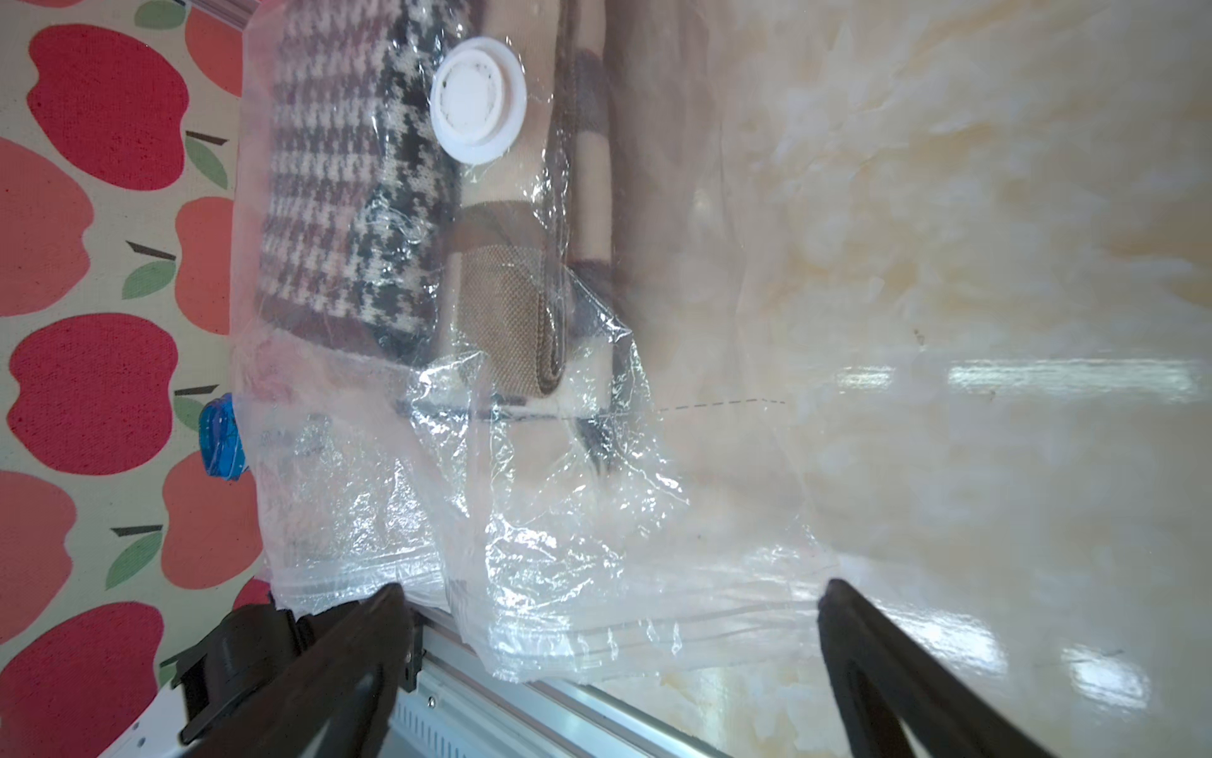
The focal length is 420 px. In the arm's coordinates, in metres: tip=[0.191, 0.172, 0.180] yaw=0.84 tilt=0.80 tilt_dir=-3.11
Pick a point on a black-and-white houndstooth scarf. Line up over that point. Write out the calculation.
Black-and-white houndstooth scarf: pixel (363, 182)
Spot straight below the gripper: (788, 492)
Gap right in the picture ≈ -0.174 m
Gap up in the picture ≈ 0.153 m
Picture right, in the arm's axes = (cos(yaw), sin(yaw)) = (cos(0.84), sin(0.84)) = (0.667, 0.745)
Picture up, in the arm's axes = (-sin(yaw), cos(yaw)) = (-0.745, 0.667)
Move = gap right × picture right + gap up × picture up = -0.174 × (0.667, 0.745) + 0.153 × (-0.745, 0.667) = (-0.230, -0.028) m
Target = tip + move = (0.191, 0.172) + (-0.230, -0.028) = (-0.039, 0.144) m
Length of the move = √((-0.230)² + (-0.028)²) = 0.232 m
Lined up already (within 0.02 m)? 0.232 ≥ 0.02, so no
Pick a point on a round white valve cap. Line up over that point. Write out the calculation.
Round white valve cap: pixel (477, 96)
Spot straight below the gripper: (788, 492)
Gap right in the picture ≈ -0.102 m
Gap up in the picture ≈ 0.178 m
Picture right, in the arm's axes = (cos(yaw), sin(yaw)) = (cos(0.84), sin(0.84)) = (0.667, 0.745)
Picture up, in the arm's axes = (-sin(yaw), cos(yaw)) = (-0.745, 0.667)
Move = gap right × picture right + gap up × picture up = -0.102 × (0.667, 0.745) + 0.178 × (-0.745, 0.667) = (-0.201, 0.043) m
Target = tip + move = (0.191, 0.172) + (-0.201, 0.043) = (-0.010, 0.215) m
Length of the move = √((-0.201)² + 0.043²) = 0.206 m
Lined up already (within 0.02 m)? 0.206 ≥ 0.02, so no
